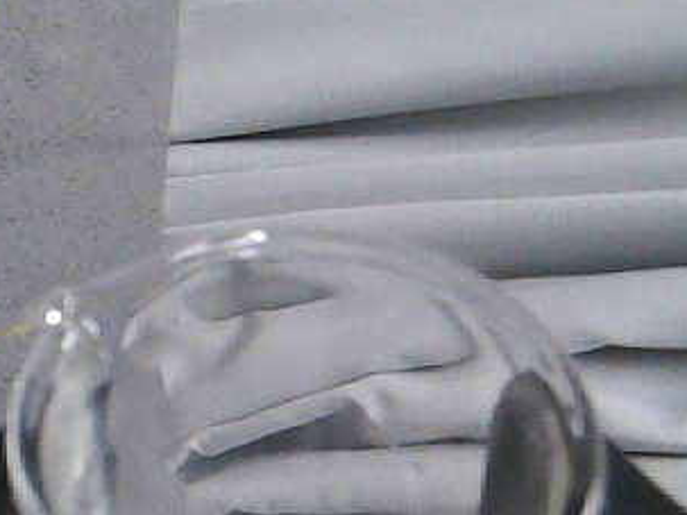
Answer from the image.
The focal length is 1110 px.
Is the spot at [563, 475] more in the foreground than the spot at [549, 105]?
Yes.

Any idea how far the spot at [5, 162] is from the spot at [109, 259]? A rough figure will do.
About 4 inches.

What is the Euclidean distance between the spot at [624, 479] and the spot at [608, 28]? A rough figure will do.
About 22 inches.

Give me the difference in range between the spot at [302, 189] and the spot at [5, 162], the first being farther. A rough figure will do.
About 6 inches.

